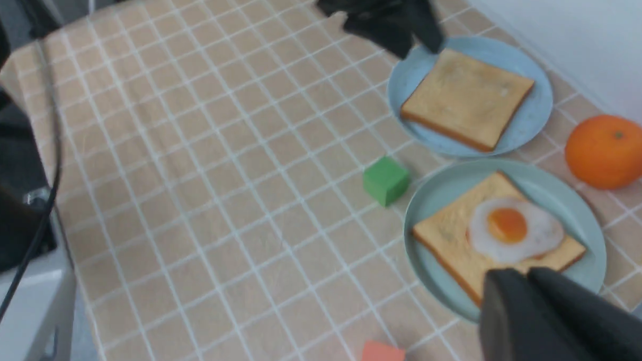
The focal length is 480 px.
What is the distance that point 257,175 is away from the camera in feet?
1.80

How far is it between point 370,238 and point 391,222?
0.095ft

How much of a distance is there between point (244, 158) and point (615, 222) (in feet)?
1.31

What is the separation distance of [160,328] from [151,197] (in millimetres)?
153

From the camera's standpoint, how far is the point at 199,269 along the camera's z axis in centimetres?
49.1

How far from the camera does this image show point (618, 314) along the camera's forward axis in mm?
78

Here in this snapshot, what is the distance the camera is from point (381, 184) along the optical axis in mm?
487

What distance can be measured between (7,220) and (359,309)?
0.35m

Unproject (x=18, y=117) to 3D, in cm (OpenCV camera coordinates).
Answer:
(-108.9, -22.6, 176.3)

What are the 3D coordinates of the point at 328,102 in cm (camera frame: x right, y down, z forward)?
(1.0, -9.8, 60.1)

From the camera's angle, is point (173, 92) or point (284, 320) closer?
point (284, 320)

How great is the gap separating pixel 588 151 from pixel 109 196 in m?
0.51

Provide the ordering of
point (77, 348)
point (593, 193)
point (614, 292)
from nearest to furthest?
point (614, 292)
point (593, 193)
point (77, 348)

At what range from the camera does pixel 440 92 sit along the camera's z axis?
0.56 meters

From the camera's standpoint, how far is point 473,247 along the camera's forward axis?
45.7cm

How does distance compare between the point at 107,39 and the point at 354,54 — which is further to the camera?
the point at 107,39

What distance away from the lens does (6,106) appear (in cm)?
178.2

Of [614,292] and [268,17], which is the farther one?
[268,17]

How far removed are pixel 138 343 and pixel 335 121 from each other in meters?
0.32

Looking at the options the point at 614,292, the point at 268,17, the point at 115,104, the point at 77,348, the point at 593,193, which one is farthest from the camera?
the point at 268,17

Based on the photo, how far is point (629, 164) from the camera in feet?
1.50

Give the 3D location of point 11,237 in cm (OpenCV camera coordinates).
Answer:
(-30.8, 5.7, 48.4)

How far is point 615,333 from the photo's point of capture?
0.241 feet
